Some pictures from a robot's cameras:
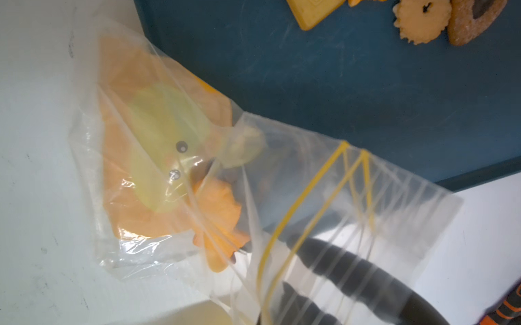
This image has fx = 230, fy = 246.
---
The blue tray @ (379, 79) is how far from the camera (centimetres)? 17.5 cm
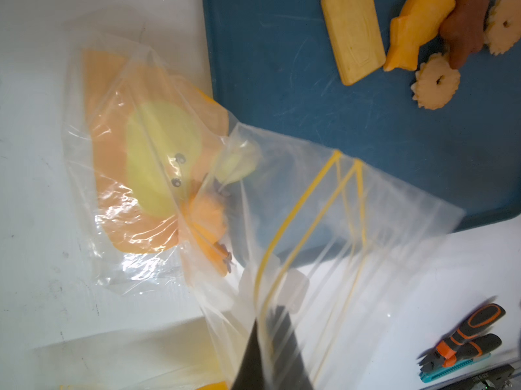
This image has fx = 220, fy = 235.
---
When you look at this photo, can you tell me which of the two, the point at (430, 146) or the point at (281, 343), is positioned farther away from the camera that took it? The point at (430, 146)
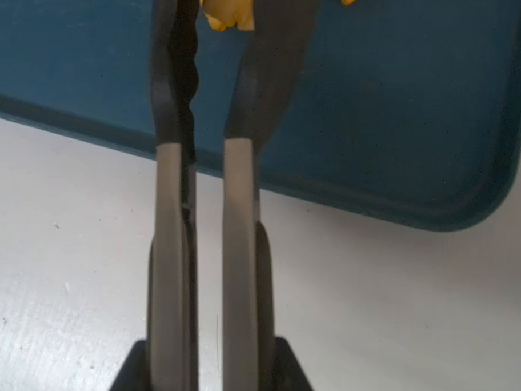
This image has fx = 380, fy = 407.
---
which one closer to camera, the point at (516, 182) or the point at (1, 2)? The point at (1, 2)
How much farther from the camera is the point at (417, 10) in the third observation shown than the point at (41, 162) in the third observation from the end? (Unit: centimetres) 2.9 cm
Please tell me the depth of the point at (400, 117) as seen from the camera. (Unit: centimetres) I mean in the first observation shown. 18.4 cm
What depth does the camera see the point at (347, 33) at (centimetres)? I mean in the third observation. 19.0 cm
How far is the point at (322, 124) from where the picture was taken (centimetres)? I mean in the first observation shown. 17.8 cm
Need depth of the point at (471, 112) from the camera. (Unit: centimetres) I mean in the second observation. 19.8 cm
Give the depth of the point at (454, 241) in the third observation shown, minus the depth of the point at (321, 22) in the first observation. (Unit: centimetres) 4.4 cm
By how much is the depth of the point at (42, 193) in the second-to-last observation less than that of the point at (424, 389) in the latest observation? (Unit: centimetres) 5.0 cm
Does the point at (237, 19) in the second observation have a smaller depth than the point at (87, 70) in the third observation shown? Yep
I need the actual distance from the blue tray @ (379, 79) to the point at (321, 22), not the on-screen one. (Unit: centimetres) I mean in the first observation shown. 6.1 cm
